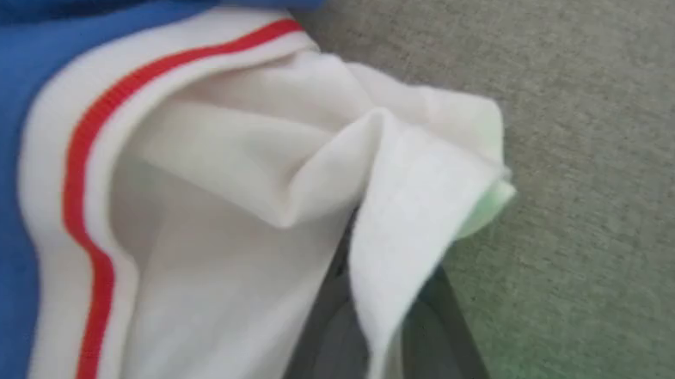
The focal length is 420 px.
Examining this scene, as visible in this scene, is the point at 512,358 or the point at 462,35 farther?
the point at 462,35

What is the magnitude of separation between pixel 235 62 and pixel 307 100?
0.017 m

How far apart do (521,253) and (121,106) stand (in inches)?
3.65

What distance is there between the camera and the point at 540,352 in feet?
0.309

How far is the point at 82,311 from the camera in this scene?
0.307 feet

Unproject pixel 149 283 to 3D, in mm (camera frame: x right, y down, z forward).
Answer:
(-40, 20, 97)

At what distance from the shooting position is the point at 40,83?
88 mm

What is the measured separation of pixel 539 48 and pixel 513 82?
0.015 m

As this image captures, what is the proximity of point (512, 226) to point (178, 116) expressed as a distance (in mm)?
80

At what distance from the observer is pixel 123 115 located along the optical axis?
3.45 inches

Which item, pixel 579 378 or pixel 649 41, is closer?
pixel 579 378

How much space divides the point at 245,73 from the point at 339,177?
3.2 centimetres

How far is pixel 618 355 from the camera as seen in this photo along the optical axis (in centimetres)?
9.3

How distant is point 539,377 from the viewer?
0.093 metres

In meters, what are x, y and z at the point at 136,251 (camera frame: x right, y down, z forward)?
(-0.043, 0.013, 0.097)

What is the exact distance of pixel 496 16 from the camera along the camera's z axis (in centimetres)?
11.6

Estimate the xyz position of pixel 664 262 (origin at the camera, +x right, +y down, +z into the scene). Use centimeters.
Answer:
(8.0, 1.8, 9.7)

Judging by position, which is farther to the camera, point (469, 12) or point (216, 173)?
point (469, 12)

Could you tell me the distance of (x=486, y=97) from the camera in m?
0.109

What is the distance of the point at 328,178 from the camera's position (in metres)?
0.091

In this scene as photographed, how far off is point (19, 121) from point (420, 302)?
0.083 meters
